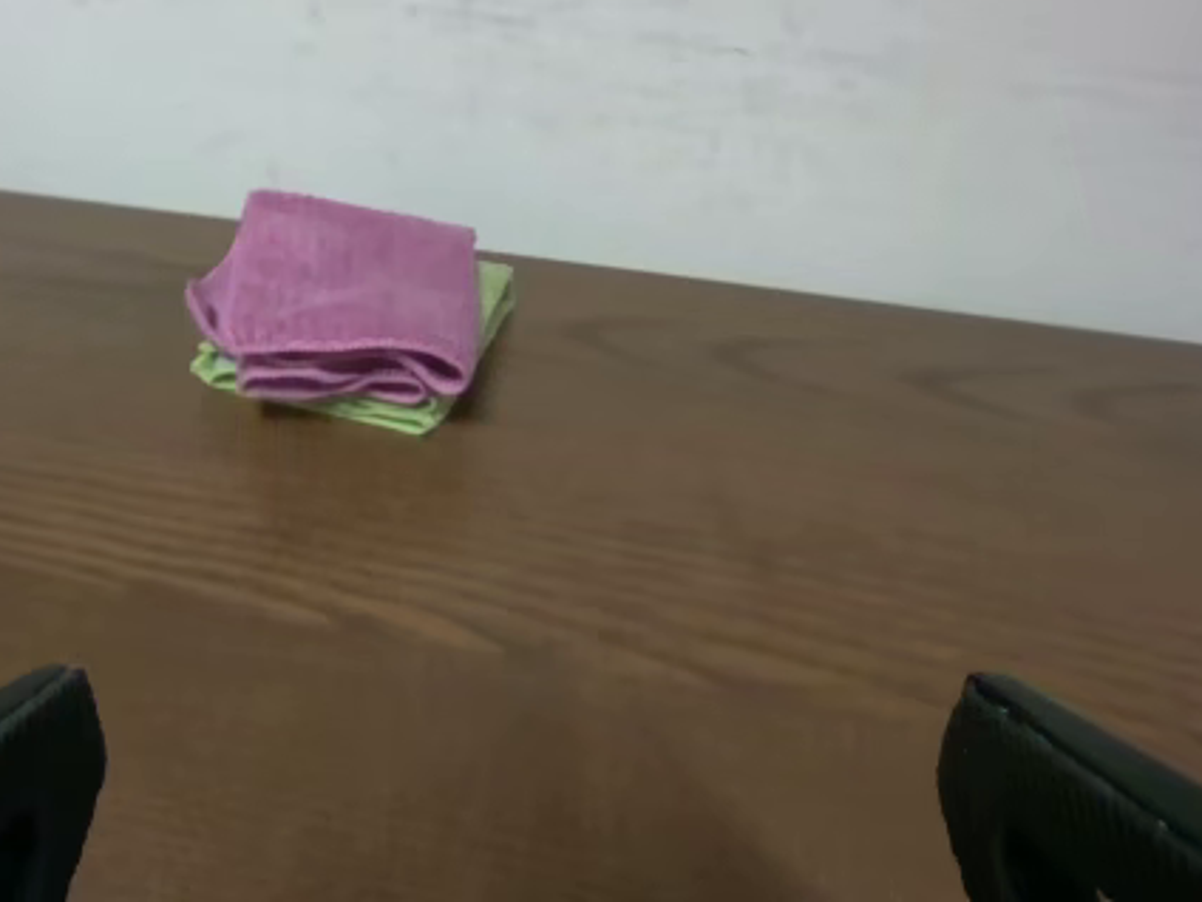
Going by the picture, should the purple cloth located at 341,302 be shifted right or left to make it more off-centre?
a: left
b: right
a
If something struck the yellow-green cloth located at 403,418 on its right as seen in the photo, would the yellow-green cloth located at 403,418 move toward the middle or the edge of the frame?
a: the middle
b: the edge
b
